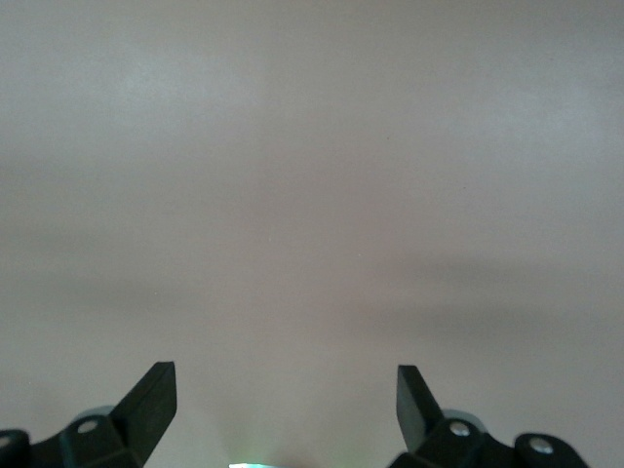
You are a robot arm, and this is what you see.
Find the distance between the spot at pixel x=484, y=448 and the spot at pixel x=7, y=185.
[A] 1.30 metres [B] 0.35 metres [C] 0.68 metres [D] 2.51 metres
C
Find the distance between the spot at pixel x=413, y=162 and the spot at pixel x=181, y=24.
[A] 0.65 metres [B] 0.20 metres [C] 0.11 metres [D] 0.36 metres
D
Find the distance between the spot at pixel x=516, y=232 and the spot at pixel x=192, y=175.
[A] 0.47 metres [B] 1.86 metres [C] 0.94 metres [D] 3.71 metres
A
From the camera, how far is the spot at pixel x=413, y=162?
[A] 0.78 metres [B] 0.52 metres [C] 0.35 metres [D] 0.24 metres
B
Checking: how far is the spot at pixel x=181, y=24 from my camera right now?
[A] 0.93 metres [B] 0.50 metres [C] 0.26 metres [D] 0.14 metres
B
depth from camera for the spot at pixel x=516, y=232
[A] 0.17 metres [B] 0.30 metres [C] 0.54 metres
C
which one is more distant the spot at pixel x=7, y=185 or the spot at pixel x=484, y=448
[A] the spot at pixel x=484, y=448 [B] the spot at pixel x=7, y=185
B
